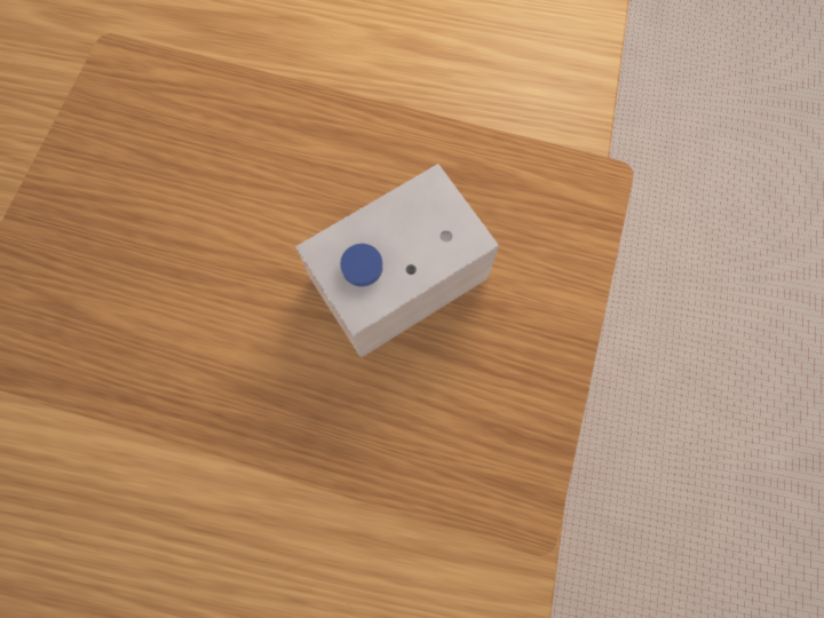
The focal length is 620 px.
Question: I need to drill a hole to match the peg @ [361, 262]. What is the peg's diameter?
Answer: 1.2 in

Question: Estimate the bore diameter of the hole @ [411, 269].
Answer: 0.3 in

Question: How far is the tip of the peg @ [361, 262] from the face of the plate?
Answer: 0.3 in

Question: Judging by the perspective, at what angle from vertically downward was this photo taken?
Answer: 17 deg

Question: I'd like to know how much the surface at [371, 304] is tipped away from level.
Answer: 0 deg

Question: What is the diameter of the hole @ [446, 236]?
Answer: 0.4 in

